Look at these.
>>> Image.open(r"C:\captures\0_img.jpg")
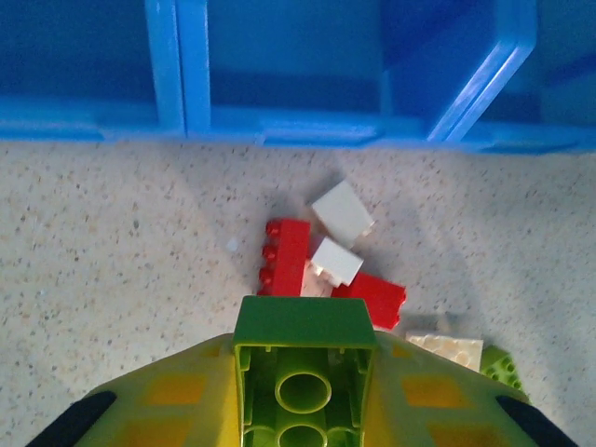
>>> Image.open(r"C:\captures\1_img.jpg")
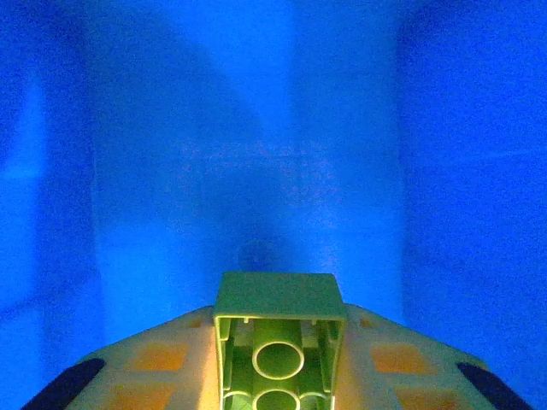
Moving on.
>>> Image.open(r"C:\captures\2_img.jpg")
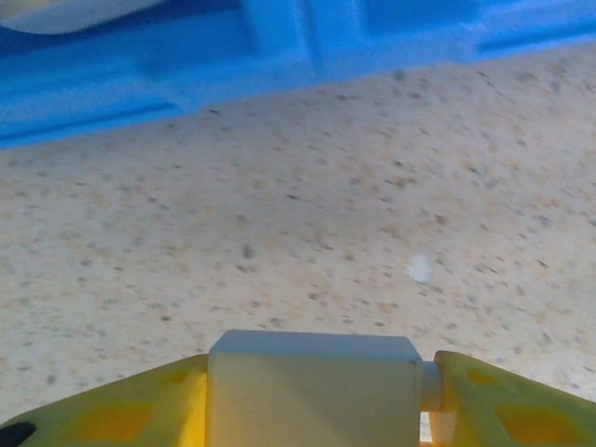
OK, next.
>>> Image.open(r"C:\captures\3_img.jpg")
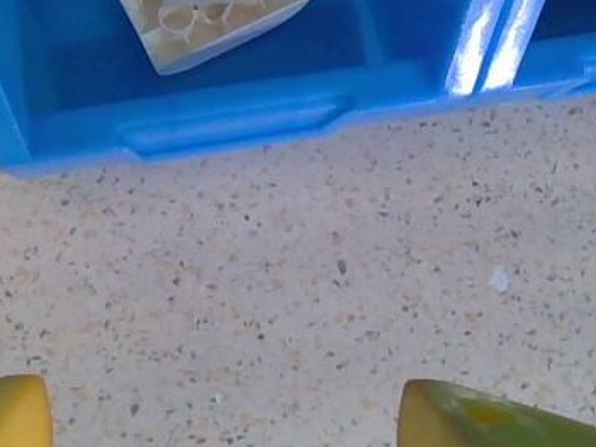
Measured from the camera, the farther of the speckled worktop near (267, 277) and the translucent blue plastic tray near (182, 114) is the speckled worktop.
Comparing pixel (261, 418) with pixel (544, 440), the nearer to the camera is pixel (544, 440).
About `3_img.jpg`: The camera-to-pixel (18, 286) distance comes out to 24.0 cm.
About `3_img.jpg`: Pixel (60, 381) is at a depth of 24.1 cm.
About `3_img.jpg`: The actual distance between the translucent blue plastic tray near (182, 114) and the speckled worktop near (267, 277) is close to 8.3 cm.
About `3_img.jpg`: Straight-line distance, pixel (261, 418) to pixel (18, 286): 10.4 cm.
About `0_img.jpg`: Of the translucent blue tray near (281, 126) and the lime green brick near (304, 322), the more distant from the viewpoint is the translucent blue tray.
